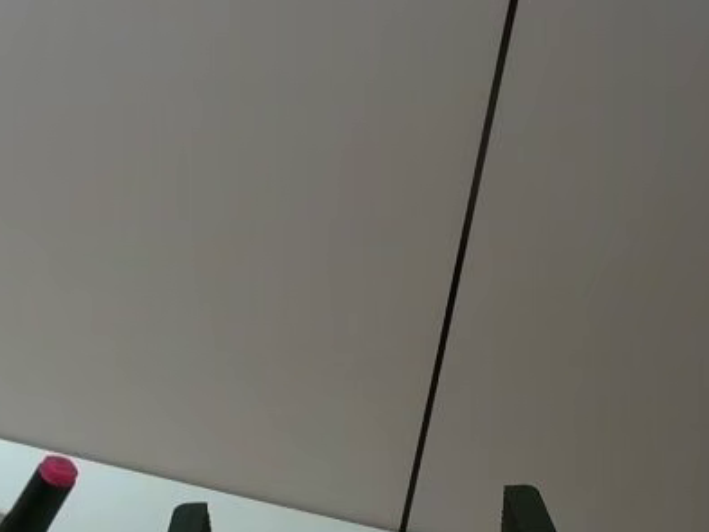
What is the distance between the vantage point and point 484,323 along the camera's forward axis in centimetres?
39.4

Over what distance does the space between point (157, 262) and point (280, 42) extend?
14.4 centimetres

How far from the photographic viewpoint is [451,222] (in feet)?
1.243

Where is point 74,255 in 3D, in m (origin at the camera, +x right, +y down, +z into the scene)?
(-0.167, -0.006, 0.422)

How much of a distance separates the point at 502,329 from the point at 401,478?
119 millimetres

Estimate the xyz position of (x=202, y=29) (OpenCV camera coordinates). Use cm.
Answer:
(-7.7, -12.0, 36.7)

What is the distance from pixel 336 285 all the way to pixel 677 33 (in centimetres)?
20.9

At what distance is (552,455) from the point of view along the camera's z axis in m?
0.414

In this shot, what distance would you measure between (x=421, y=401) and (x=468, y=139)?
15.4 centimetres

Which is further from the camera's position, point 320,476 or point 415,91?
point 320,476

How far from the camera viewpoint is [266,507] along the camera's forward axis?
449 mm

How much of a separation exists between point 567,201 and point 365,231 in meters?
0.106

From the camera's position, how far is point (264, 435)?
1.452 ft

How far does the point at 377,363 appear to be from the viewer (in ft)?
1.355

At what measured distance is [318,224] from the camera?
0.391m

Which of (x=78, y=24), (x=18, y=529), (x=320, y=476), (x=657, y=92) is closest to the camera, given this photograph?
(x=18, y=529)

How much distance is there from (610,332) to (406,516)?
0.175 meters

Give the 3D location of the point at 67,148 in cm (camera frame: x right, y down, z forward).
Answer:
(-16.2, -6.6, 40.0)

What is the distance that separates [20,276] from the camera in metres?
0.433

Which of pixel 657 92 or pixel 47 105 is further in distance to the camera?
pixel 47 105

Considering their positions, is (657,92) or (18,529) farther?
(657,92)

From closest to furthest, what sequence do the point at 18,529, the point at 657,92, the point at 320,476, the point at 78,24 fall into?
1. the point at 18,529
2. the point at 657,92
3. the point at 78,24
4. the point at 320,476

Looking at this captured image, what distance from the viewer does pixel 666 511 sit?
0.412 meters
